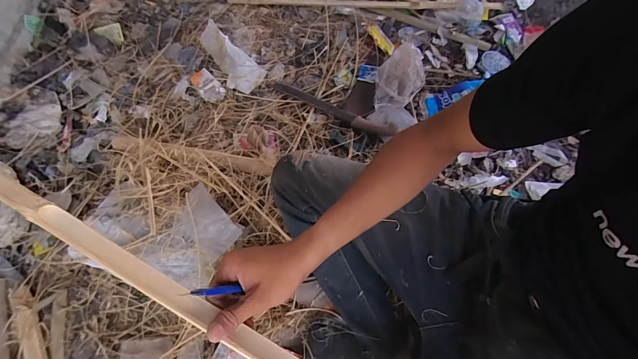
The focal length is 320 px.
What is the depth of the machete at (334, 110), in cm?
93.7
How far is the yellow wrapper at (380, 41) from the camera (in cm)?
103.6
